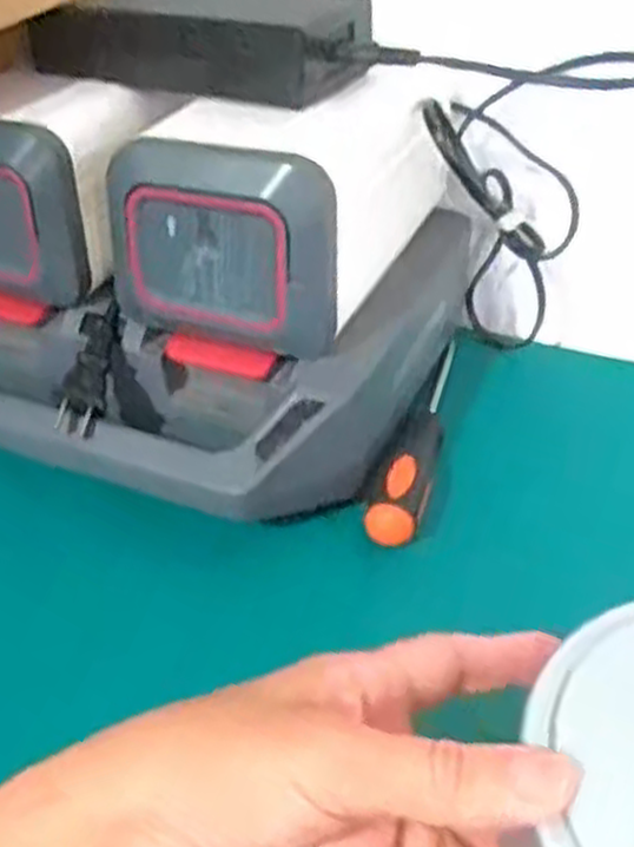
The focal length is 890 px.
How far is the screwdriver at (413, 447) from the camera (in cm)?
46.5
